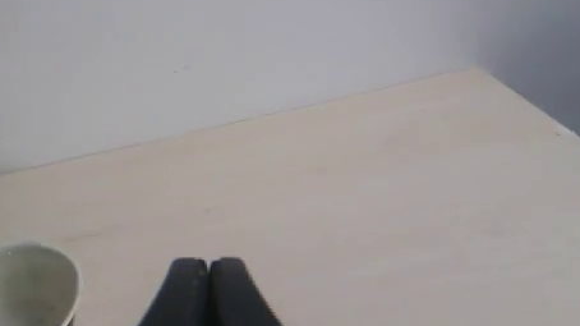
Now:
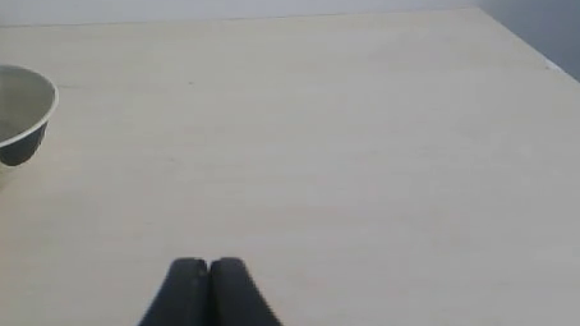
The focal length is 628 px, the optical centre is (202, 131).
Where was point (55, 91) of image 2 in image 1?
[78, 273]
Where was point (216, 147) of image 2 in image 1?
hidden
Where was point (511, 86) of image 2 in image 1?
[524, 160]
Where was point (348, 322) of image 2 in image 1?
out of view
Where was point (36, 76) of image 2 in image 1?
[57, 253]
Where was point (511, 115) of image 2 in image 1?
[529, 198]
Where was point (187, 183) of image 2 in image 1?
out of view
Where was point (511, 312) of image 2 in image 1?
out of view
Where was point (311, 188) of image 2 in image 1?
out of view
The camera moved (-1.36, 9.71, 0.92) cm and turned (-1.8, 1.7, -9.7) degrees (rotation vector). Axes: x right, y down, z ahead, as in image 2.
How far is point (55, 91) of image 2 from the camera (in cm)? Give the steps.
In image 1: (78, 273)
Lens distortion: small
Corrected for the turn = (78, 273) rotated by (1.8, -1.7, 9.7) degrees = (39, 229)
Disparity in y = 229 - 91 = 138 px
Pixels from centre = 229 - 131 = 98 px
Depth = (focal length × move down - pixels from centre × move ahead) / disparity = (628 × 9.71 - 98 × 0.92) / 138 = (6097.88 - 90.16) / 138 = 6007.72 / 138 = 43.5 cm
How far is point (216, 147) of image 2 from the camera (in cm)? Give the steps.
In image 1: hidden, so can't triangulate
Depth by eye ≈ 48.4 cm
